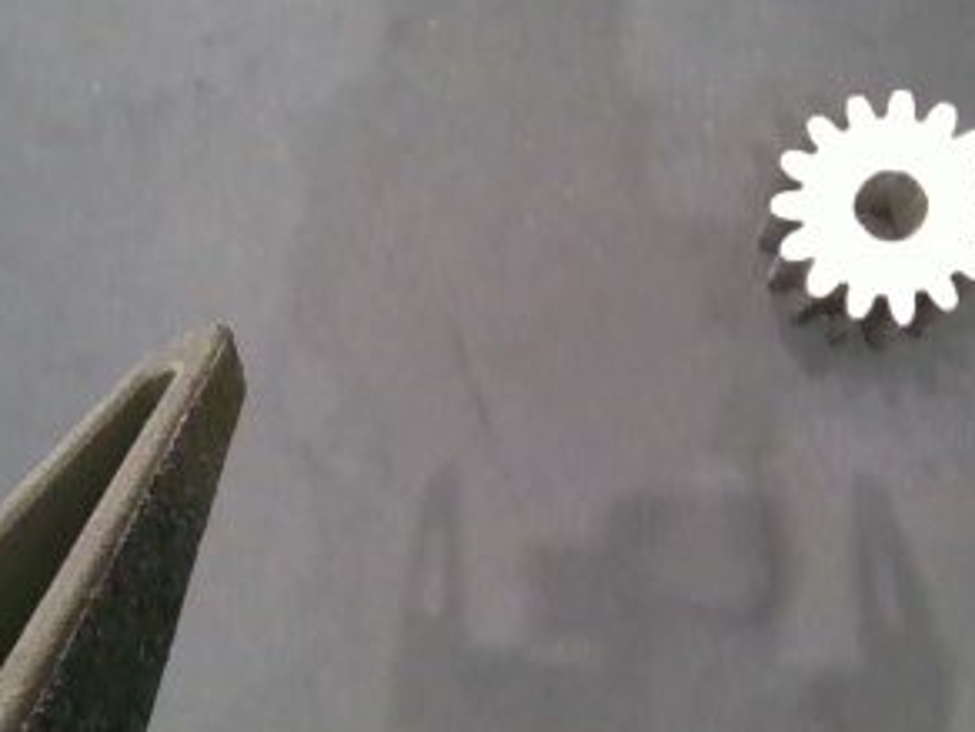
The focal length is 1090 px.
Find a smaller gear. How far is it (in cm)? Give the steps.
Location: (866, 242)
Opposite edges: (860, 322), (917, 112)
Size in pixels = √((917 - 860)² + (322 - 112)²) = 218 px
True size ≈ 4.7 cm
Depth = focal length · true size / size in pixels = 1090 · 4.7 / 218 = 23.5 cm
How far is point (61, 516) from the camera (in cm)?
9.5
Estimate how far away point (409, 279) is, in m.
0.272
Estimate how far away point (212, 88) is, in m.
0.279
